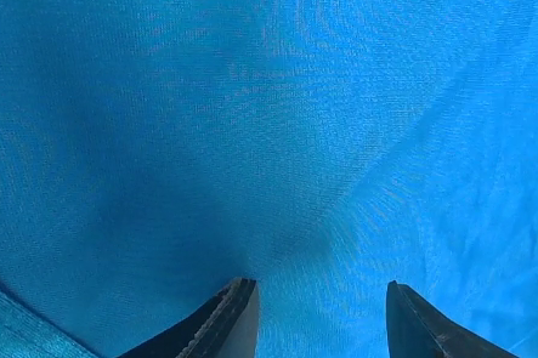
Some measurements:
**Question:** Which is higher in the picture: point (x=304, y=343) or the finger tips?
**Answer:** the finger tips

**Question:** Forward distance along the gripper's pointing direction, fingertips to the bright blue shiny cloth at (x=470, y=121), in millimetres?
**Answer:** 56

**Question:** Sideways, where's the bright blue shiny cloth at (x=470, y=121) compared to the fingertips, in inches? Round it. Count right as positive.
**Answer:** 2

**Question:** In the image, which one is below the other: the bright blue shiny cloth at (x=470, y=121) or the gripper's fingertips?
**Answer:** the gripper's fingertips

